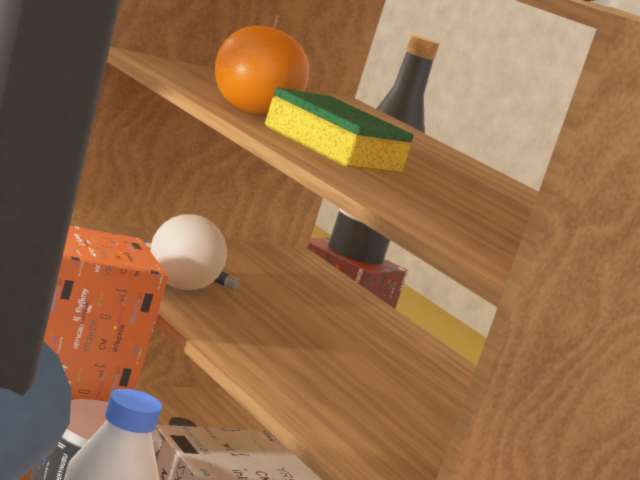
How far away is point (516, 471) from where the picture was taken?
2.360 feet

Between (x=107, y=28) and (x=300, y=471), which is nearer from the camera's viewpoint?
(x=107, y=28)

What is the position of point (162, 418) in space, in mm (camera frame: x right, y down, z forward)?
(-134, 151, 1142)

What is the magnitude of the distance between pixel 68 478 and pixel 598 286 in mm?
317

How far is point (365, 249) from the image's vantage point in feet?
4.467

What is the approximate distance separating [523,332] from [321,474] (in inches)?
6.53

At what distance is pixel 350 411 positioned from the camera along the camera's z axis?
87.2 centimetres

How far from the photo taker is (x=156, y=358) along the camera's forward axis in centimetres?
119.6

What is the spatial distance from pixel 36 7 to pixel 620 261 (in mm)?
321

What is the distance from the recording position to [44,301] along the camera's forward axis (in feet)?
2.219

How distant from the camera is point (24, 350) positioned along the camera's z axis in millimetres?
676

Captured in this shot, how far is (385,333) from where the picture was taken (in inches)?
41.74

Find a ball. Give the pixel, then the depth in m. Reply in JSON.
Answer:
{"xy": [189, 251], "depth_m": 0.977}

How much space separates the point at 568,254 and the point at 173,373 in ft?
1.978

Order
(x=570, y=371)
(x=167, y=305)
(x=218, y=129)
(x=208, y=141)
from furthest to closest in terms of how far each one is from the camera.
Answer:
(x=208, y=141) > (x=167, y=305) > (x=218, y=129) > (x=570, y=371)

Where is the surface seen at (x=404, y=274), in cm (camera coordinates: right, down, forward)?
(8.7, 3.6, 139.1)

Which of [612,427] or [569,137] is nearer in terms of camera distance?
[569,137]

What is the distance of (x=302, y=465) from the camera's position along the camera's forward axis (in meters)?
0.979
